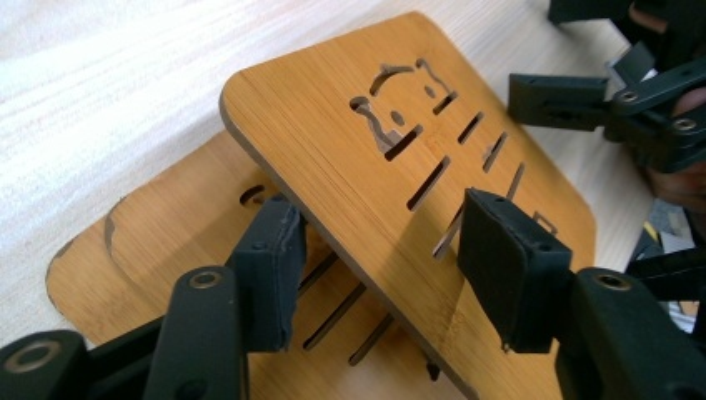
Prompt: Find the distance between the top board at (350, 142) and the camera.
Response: 12.4cm

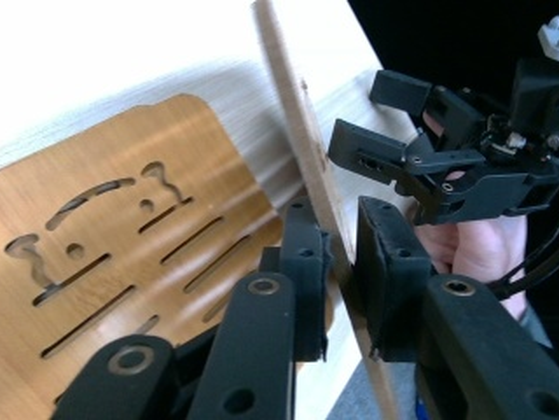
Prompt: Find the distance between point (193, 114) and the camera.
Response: 17.8cm

